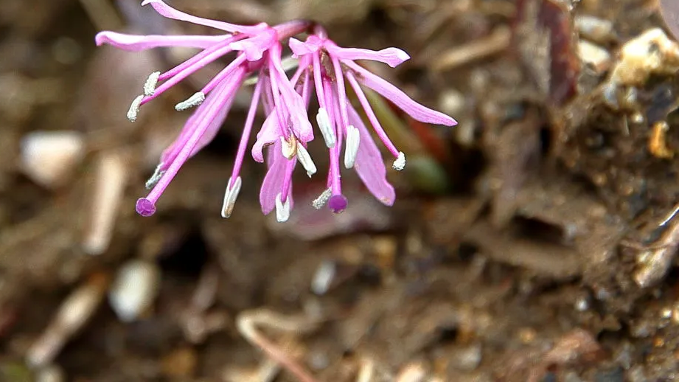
How far apart are the small pebble near (51,155) and the flower cluster near (277,108) in real space, point to point?
[A] 1 centimetre [B] 9 centimetres [C] 5 centimetres [D] 2 centimetres
=> [C]
What's the biggest dimension of the flower cluster?
[A] 6 centimetres [B] 1 centimetre [C] 3 centimetres [D] 2 centimetres
=> [C]
Order the small pebble near (51,155) and the reddish dry leaf near (546,38) by distance to the camera: which is closest?
[A] the small pebble [B] the reddish dry leaf
=> [B]
What is the longest measurement of the pink petal near (154,41)? A rough figure will do.
=> 1 centimetre
